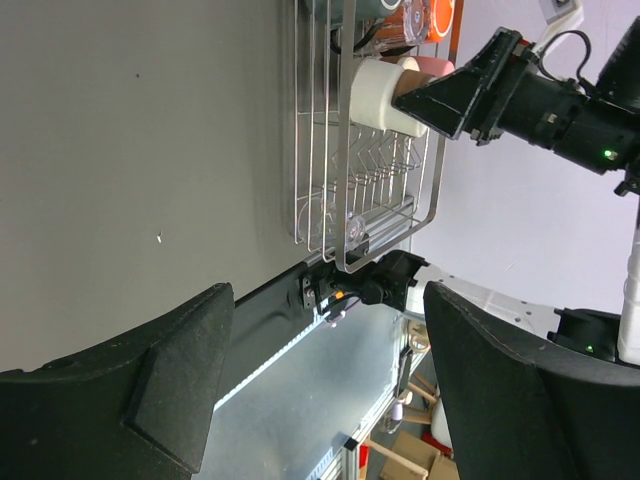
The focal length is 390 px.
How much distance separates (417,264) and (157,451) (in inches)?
21.28

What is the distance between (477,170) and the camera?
789 mm

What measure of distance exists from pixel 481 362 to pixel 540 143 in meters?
0.339

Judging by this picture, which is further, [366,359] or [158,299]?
[366,359]

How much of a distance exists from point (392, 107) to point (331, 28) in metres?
0.136

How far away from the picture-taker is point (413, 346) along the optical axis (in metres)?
1.062

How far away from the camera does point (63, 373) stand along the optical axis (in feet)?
0.212

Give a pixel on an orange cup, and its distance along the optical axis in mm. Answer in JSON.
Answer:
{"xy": [435, 15], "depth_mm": 517}

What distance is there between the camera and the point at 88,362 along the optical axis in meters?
0.074

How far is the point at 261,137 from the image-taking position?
18.44 inches

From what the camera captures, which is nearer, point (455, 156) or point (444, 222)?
point (455, 156)

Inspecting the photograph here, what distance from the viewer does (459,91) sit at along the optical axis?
1.183ft

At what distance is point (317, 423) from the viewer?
76.6 cm

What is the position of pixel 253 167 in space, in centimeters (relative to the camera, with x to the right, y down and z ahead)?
(-8.6, -8.8, 46.9)

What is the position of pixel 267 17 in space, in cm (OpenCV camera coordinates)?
(-6.4, -24.9, 43.2)

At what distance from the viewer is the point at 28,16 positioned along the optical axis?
0.871 ft

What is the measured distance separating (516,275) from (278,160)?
23.15 inches

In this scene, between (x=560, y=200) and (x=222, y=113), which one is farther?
(x=560, y=200)
